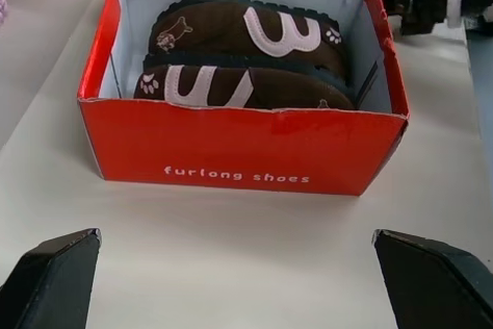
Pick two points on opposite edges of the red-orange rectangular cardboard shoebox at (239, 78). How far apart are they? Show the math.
Actual size ≈ 20.2 cm
Edges: (83, 71), (402, 87)
Size in pixels = √((402 − 83)² + (87 − 71)²) = 319 px
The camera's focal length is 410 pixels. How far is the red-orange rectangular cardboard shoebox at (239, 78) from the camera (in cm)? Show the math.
Depth = focal length × actual size / size in pixels = 410 × 20.2 / 319 = 26.0 cm
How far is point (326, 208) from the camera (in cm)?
29.9
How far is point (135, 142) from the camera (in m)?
0.264
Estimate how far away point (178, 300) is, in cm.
26.2
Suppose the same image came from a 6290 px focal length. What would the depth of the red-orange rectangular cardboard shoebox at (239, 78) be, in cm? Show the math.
Depth = focal length × actual size / size in pixels = 6290 × 20.2 / 319 = 398.3 cm
